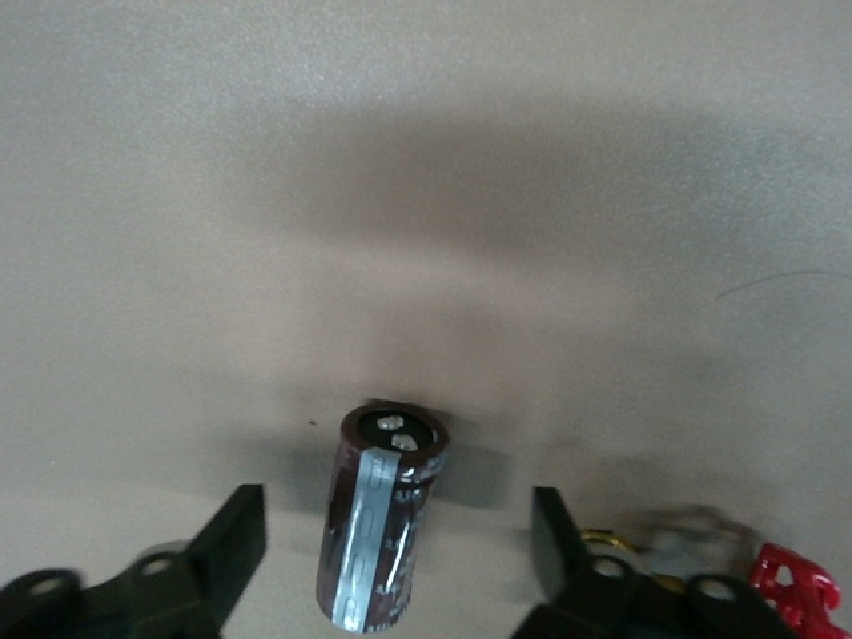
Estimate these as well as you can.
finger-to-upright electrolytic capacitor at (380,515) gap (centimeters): 3
